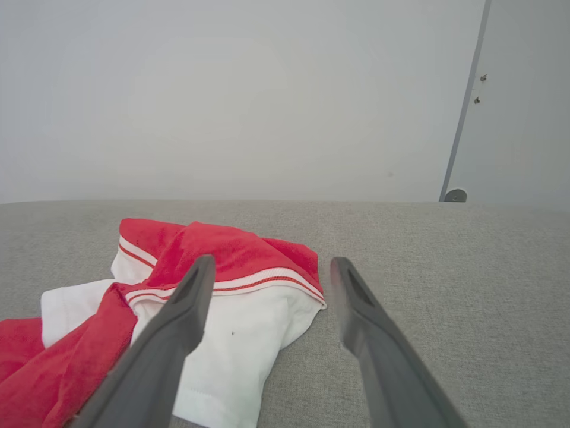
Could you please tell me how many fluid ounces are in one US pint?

16 fluid ounces

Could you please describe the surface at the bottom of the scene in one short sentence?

It is a plain grey surface with a fine, speckled texture.

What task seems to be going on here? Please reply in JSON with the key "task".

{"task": "handling a piece of clothing or fabric, perhaps to pick it up or fold it"}

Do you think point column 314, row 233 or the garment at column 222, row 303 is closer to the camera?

The nearer one is the garment at column 222, row 303.

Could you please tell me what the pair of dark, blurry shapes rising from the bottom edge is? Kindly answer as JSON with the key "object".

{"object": "gripper fingers"}

